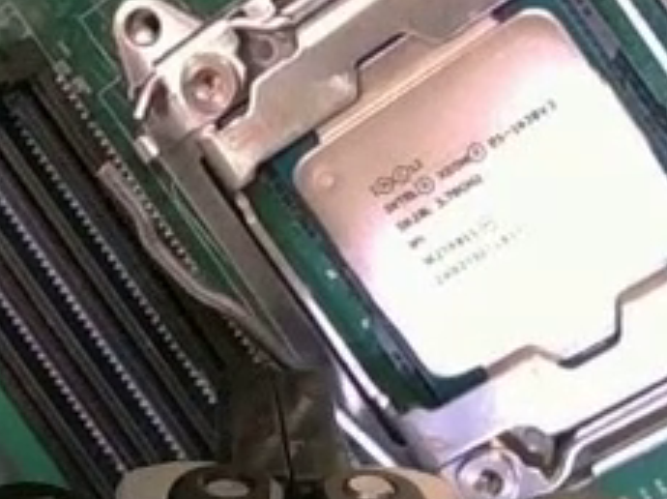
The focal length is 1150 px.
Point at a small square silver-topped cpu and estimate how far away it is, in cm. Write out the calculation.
Pixel: (491, 192)
Endpoints: (410, 74), (594, 345)
Size in the image = √((594 − 410)² + (345 − 74)²) = 328 px
True size ≈ 4.4 cm
Distance = focal length × true size ÷ size in the image = 1150 × 4.4 ÷ 328 = 15.4 cm
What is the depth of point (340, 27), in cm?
15.7
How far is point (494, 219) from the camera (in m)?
0.154
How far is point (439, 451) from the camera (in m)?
0.161
